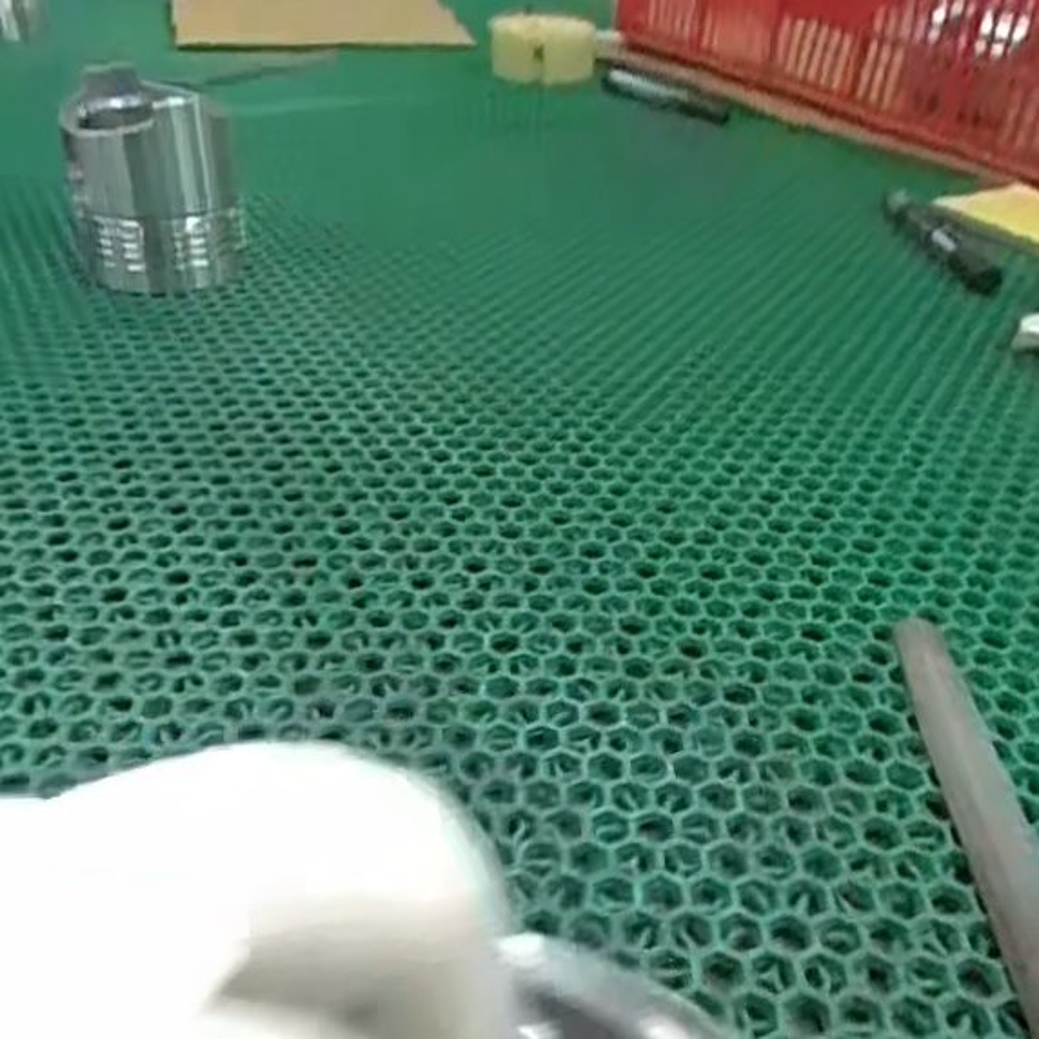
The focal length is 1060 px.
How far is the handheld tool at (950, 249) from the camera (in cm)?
66.4
